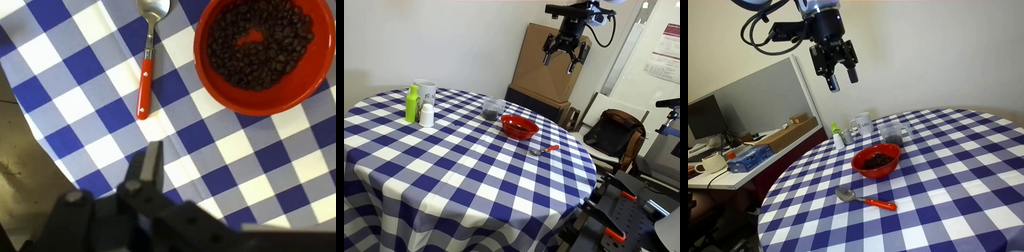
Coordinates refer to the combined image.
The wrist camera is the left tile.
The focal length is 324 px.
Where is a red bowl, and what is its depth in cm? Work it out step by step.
Position in the image: (324, 41)
Opposite edges: (193, 44), (335, 44)
Size in the image = 335 - 193 = 142 px
Actual size ≈ 16.3 cm
Depth = focal length * actual size / size in the image = 324 * 16.3 / 142 = 37.2 cm
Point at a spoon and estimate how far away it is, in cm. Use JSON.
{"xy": [147, 76], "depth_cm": 43.6}
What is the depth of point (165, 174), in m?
0.498
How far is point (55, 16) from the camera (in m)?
0.419
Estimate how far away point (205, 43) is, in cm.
39.5
